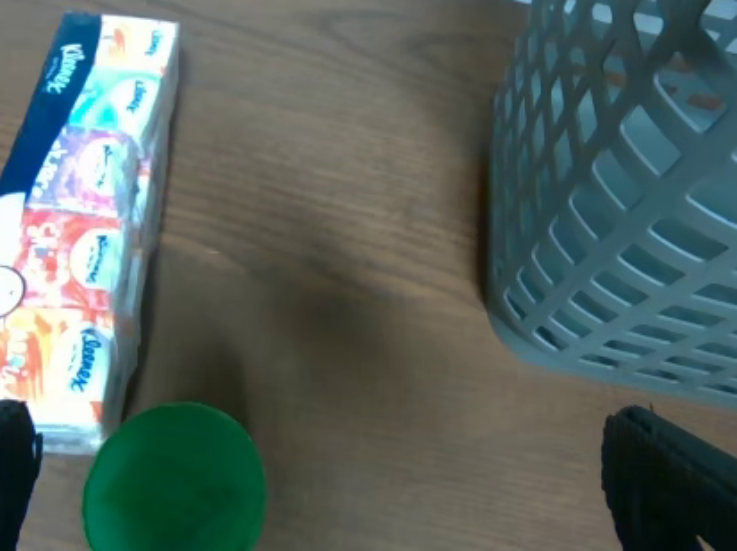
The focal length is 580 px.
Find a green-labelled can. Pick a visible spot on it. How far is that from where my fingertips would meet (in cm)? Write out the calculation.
Where the fingertips would meet: pixel (315, 435), depth ~ 9.5 cm
Green-labelled can: pixel (177, 478), depth ~ 21.2 cm
Ahead = object depth - fingertip depth = 21.2 - 9.5 = 11.7 cm
Right of the fingertips ~ -5.2 cm
Down from the fingertips ~ 5.7 cm
Total distance = sqrt(ahead**2 + right**2 + down**2) = sqrt(11.7**2 + (-5.2)**2 + 5.7**2) = 14.0 cm
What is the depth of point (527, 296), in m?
0.296
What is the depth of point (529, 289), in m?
0.293
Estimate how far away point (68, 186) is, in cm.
30.0
